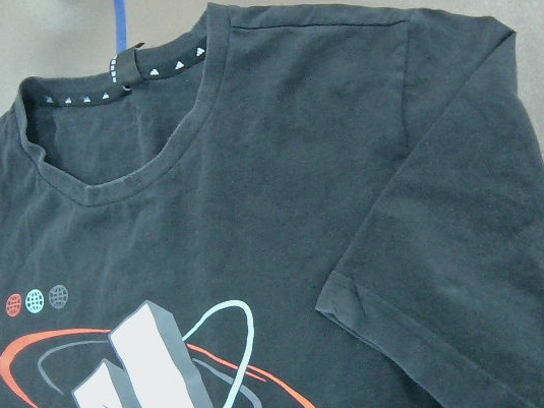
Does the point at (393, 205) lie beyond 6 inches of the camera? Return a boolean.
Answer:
true
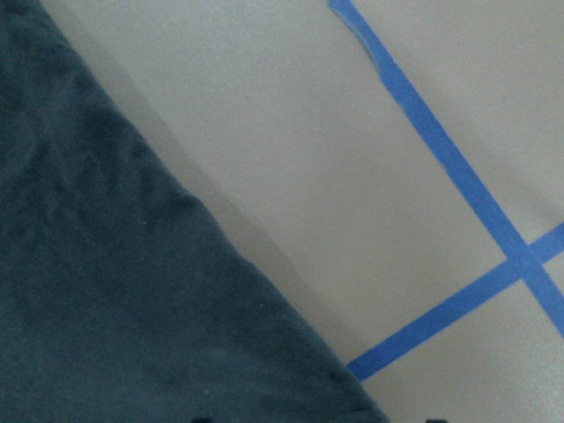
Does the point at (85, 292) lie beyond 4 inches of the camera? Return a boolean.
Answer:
true
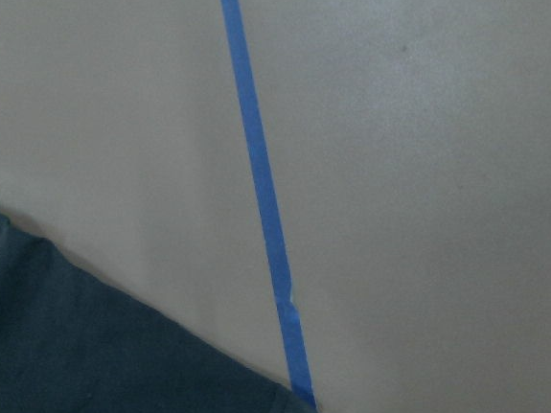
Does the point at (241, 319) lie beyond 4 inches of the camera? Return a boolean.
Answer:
true
